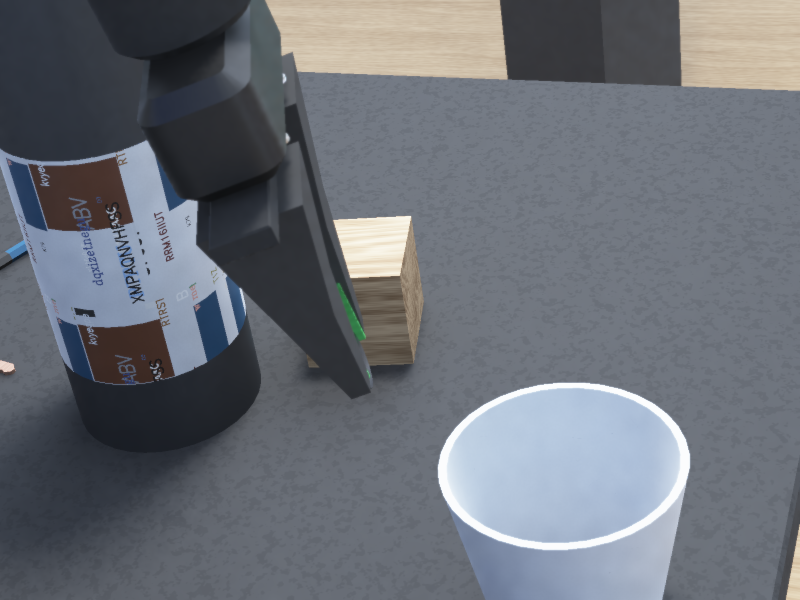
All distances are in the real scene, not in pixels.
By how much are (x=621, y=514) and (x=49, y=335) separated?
1.114ft

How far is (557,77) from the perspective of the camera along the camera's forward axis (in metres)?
1.903

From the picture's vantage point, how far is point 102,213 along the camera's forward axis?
0.639 m

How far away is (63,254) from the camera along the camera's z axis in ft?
2.147

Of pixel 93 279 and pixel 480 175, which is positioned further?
pixel 480 175

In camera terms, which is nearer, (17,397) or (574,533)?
(574,533)

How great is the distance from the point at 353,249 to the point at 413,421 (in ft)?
0.293

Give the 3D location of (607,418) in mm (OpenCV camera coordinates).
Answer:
(79, 45, 589)

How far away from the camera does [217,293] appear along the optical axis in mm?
689

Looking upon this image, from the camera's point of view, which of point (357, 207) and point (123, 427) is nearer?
point (123, 427)

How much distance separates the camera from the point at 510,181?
868 millimetres

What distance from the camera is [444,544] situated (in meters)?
0.638

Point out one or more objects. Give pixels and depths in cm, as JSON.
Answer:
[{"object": "cup", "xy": [567, 493], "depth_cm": 60.9}]

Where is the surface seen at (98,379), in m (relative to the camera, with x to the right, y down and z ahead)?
(-0.135, 0.036, 0.693)

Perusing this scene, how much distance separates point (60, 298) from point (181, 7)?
0.326 meters

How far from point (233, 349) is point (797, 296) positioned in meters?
0.271

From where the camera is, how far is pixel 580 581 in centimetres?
53.2

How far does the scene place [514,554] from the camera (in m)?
0.528
